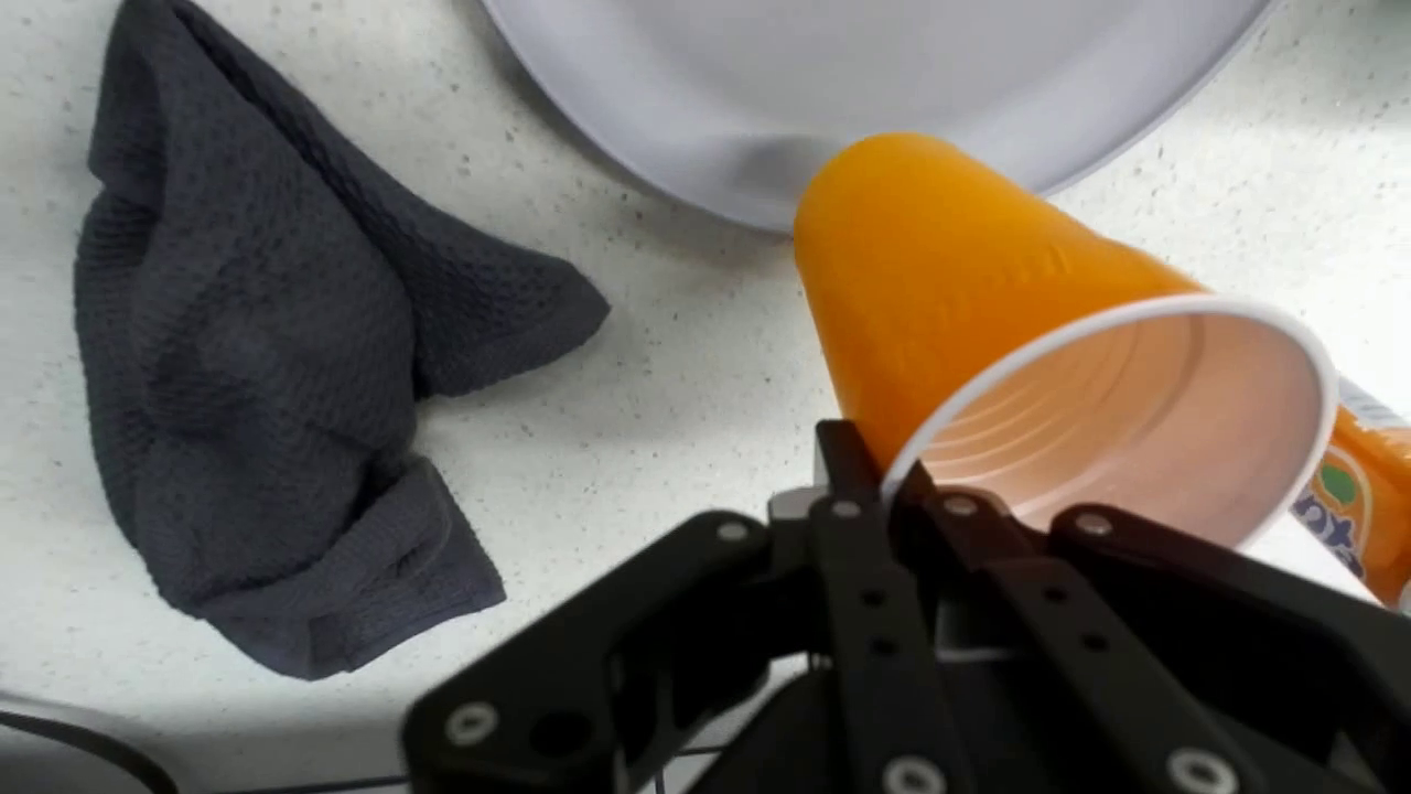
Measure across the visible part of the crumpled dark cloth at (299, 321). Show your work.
Actual span ≈ 14.3 cm
Edge pixels: (139, 553), (396, 181)
Apparent span = √((396 − 139)² + (553 − 181)²) = 452 px
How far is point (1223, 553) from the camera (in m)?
0.113
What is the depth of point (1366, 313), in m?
0.352
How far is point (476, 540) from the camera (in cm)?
35.8
